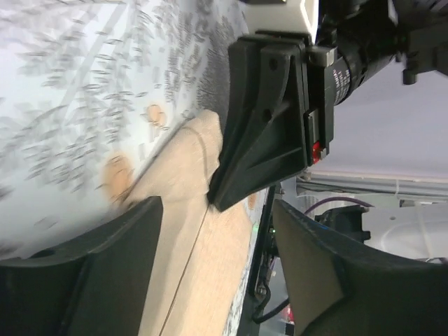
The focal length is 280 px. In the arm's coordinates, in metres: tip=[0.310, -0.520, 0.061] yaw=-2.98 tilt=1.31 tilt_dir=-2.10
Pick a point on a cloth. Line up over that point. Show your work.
Cloth: at (201, 255)
Where the gripper would land: (167, 200)
Offset right in the image ~ 0.044 m
Offset up in the image ~ -0.046 m
Image right, in the arm's axes = (cos(yaw), sin(yaw)) = (cos(-2.98), sin(-2.98)) = (-0.987, -0.161)
Image up, in the arm's axes = (-sin(yaw), cos(yaw)) = (0.161, -0.987)
Move = offset right * image right + offset up * image up = 0.044 * (-0.987, -0.161) + (-0.046) * (0.161, -0.987) = (-0.051, 0.038) m
Goal = tip + move = (0.310, -0.520) + (-0.051, 0.038) = (0.259, -0.482) m
Distance to move = sqrt((-0.051)**2 + 0.038**2) = 0.064 m
Lined up before the move (within 0.02 m)? 0.064 >= 0.02, so no
